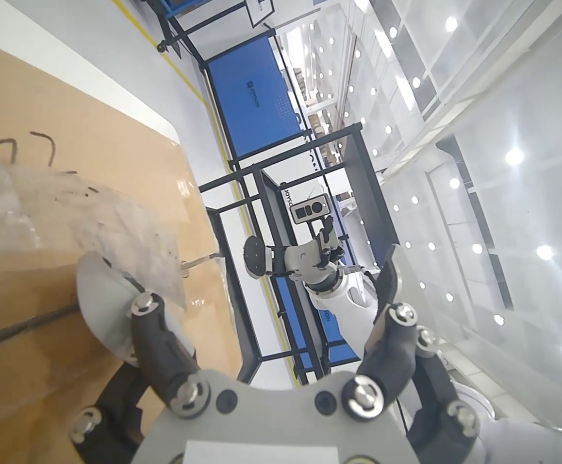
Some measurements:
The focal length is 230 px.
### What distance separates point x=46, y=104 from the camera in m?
From the lens, point x=46, y=104 is about 0.10 m away.

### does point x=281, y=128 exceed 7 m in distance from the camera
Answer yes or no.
no

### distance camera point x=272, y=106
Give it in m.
In camera coordinates, point x=272, y=106 has a depth of 3.06 m.

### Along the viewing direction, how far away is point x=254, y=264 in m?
The camera's distance to point x=254, y=264 comes out to 0.32 m.

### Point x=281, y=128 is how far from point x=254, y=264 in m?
Between point x=254, y=264 and point x=281, y=128, the distance is 3.06 m.

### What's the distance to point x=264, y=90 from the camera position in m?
The camera is separated from point x=264, y=90 by 3.08 m.

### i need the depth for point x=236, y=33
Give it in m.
Relative to the camera, point x=236, y=33 sits at a depth of 2.95 m.

